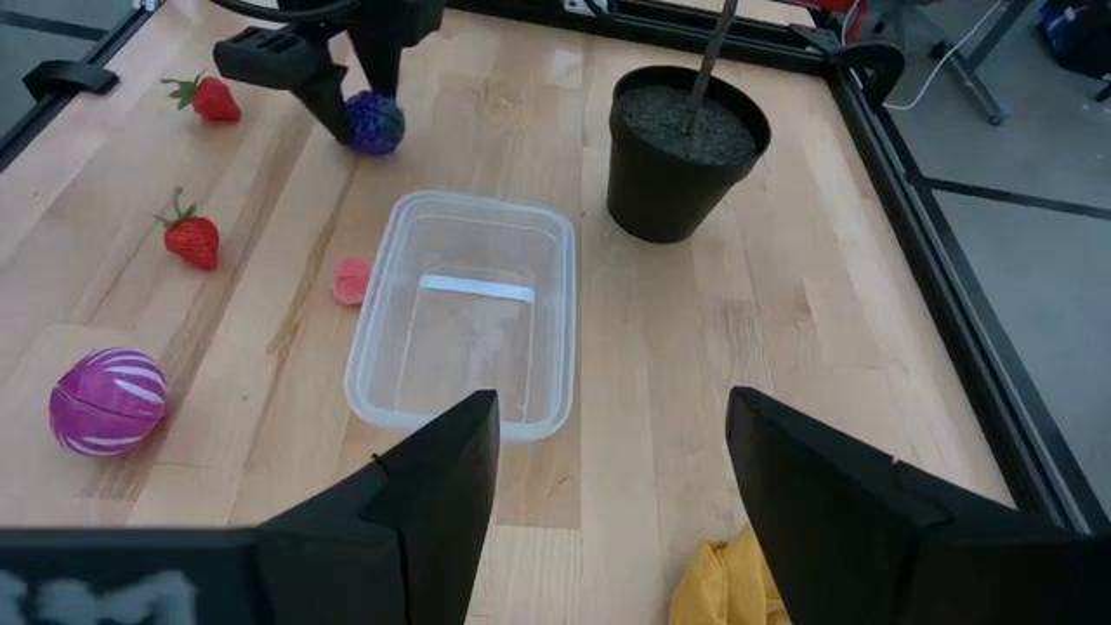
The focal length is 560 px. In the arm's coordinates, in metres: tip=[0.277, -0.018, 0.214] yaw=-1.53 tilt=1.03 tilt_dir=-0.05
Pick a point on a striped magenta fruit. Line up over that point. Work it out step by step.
Striped magenta fruit: pixel (110, 391)
Where the gripper would land: (510, 621)
Gap right in the picture ≈ -0.208 m
Gap up in the picture ≈ 0.087 m
Picture right, in the arm's axes = (cos(yaw), sin(yaw)) = (cos(-1.53), sin(-1.53)) = (0.041, -0.999)
Picture up, in the arm's axes = (-sin(yaw), cos(yaw)) = (0.999, 0.041)
Move = gap right × picture right + gap up × picture up = -0.208 × (0.041, -0.999) + 0.087 × (0.999, 0.041) = (0.078, 0.211) m
Goal = tip + move = (0.277, -0.018) + (0.078, 0.211) = (0.355, 0.193) m
Distance to move = √(0.078² + 0.211²) = 0.225 m
Lined up already (within 0.02 m)? 0.225 ≥ 0.02, so no
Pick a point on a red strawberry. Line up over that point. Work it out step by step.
Red strawberry: pixel (191, 240)
Where the gripper would land: (510, 621)
Gap right in the picture ≈ -0.221 m
Gap up in the picture ≈ 0.207 m
Picture right, in the arm's axes = (cos(yaw), sin(yaw)) = (cos(-1.53), sin(-1.53)) = (0.041, -0.999)
Picture up, in the arm's axes = (-sin(yaw), cos(yaw)) = (0.999, 0.041)
Move = gap right × picture right + gap up × picture up = -0.221 × (0.041, -0.999) + 0.207 × (0.999, 0.041) = (0.198, 0.229) m
Goal = tip + move = (0.277, -0.018) + (0.198, 0.229) = (0.475, 0.211) m
Distance to move = √(0.198² + 0.229²) = 0.303 m
Lined up already (within 0.02 m)? 0.303 ≥ 0.02, so no
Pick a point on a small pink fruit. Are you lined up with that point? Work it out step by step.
Small pink fruit: pixel (353, 271)
Where the gripper would land: (510, 621)
Gap right in the picture ≈ -0.119 m
Gap up in the picture ≈ 0.201 m
Picture right, in the arm's axes = (cos(yaw), sin(yaw)) = (cos(-1.53), sin(-1.53)) = (0.041, -0.999)
Picture up, in the arm's axes = (-sin(yaw), cos(yaw)) = (0.999, 0.041)
Move = gap right × picture right + gap up × picture up = -0.119 × (0.041, -0.999) + 0.201 × (0.999, 0.041) = (0.196, 0.127) m
Goal = tip + move = (0.277, -0.018) + (0.196, 0.127) = (0.473, 0.109) m
Distance to move = √(0.196² + 0.127²) = 0.234 m
Lined up (within 0.02 m)? 0.234 ≥ 0.02, so no
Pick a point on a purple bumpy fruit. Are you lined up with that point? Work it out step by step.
Purple bumpy fruit: pixel (375, 118)
Where the gripper would land: (510, 621)
Gap right in the picture ≈ -0.128 m
Gap up in the picture ≈ 0.339 m
Picture right, in the arm's axes = (cos(yaw), sin(yaw)) = (cos(-1.53), sin(-1.53)) = (0.041, -0.999)
Picture up, in the arm's axes = (-sin(yaw), cos(yaw)) = (0.999, 0.041)
Move = gap right × picture right + gap up × picture up = -0.128 × (0.041, -0.999) + 0.339 × (0.999, 0.041) = (0.333, 0.142) m
Goal = tip + move = (0.277, -0.018) + (0.333, 0.142) = (0.610, 0.124) m
Distance to move = √(0.333² + 0.142²) = 0.362 m
Lined up (within 0.02 m)? 0.362 ≥ 0.02, so no
